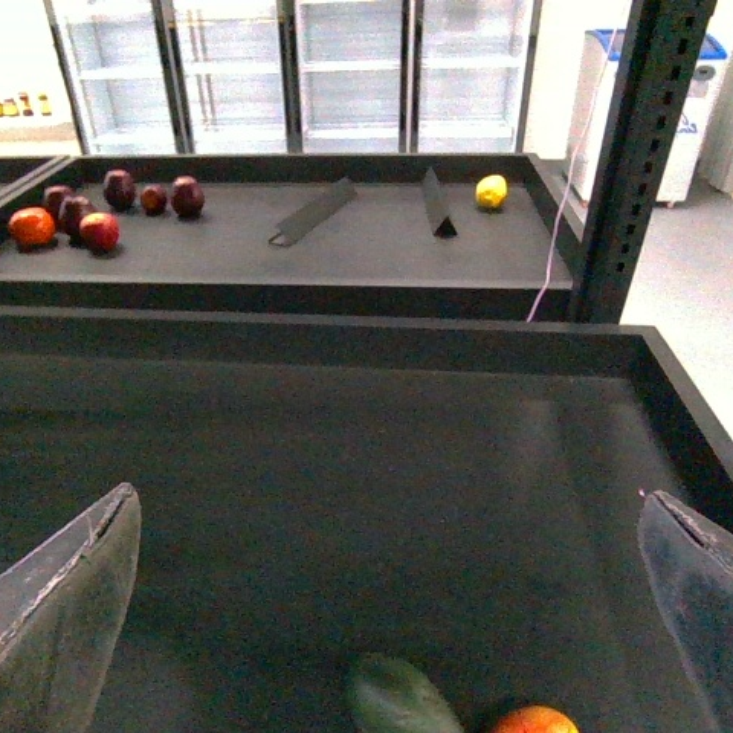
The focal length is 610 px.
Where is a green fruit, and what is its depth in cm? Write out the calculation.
Pixel: (391, 695)
Edge pixels: (348, 693), (440, 693)
Span in the image = 440 − 348 = 92 px
True span ≈ 6.9 cm
Depth = focal length × true span ÷ span in the image = 610 × 6.9 ÷ 92 = 45.8 cm
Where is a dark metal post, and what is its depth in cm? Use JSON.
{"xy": [666, 29], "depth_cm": 62.5}
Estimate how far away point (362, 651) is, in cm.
50.6
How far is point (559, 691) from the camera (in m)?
0.474
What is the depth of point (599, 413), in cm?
77.6
